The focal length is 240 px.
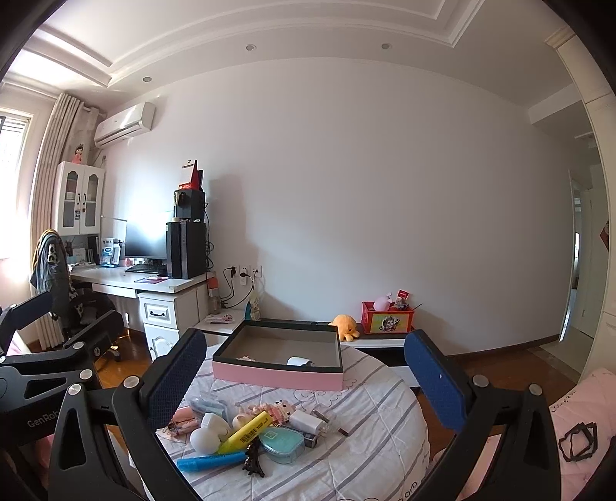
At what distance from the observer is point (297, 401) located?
0.41 m

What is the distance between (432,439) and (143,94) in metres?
3.79

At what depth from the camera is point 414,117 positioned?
4.894ft

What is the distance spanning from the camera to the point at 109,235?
1793mm

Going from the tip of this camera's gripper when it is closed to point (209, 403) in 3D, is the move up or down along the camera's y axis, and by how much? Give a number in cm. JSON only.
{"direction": "down", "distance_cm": 19.7}

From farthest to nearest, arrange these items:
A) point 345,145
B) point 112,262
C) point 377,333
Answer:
point 112,262 > point 345,145 > point 377,333

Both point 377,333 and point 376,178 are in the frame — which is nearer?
point 377,333

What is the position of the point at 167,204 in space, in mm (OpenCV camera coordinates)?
(-1131, -491, 1695)

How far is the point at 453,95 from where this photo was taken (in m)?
1.41

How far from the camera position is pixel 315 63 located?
4.900 feet

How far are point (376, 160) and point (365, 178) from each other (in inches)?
6.60

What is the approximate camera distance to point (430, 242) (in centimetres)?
158.0

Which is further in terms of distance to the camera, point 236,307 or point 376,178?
point 236,307

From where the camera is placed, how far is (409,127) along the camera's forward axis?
150.6 centimetres

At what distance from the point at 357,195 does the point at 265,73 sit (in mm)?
1359

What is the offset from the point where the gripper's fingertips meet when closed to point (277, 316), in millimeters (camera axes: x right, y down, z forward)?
(-191, 344, 1576)

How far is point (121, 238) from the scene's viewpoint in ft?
5.84

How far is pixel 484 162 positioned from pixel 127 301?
3583 mm

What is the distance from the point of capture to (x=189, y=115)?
1.62 metres

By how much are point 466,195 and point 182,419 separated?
209.5cm

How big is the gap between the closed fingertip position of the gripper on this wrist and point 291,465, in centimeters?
27.6

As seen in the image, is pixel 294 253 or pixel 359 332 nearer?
pixel 359 332

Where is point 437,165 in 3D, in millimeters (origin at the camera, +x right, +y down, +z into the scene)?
(1040, -762, 1520)

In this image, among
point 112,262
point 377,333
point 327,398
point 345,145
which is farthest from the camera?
point 112,262

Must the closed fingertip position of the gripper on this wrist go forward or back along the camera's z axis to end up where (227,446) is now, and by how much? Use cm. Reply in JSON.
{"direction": "forward", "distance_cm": 12.5}

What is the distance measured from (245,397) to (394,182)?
163.2 cm

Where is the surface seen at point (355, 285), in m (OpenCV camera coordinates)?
(0.365, 0.150, 1.645)
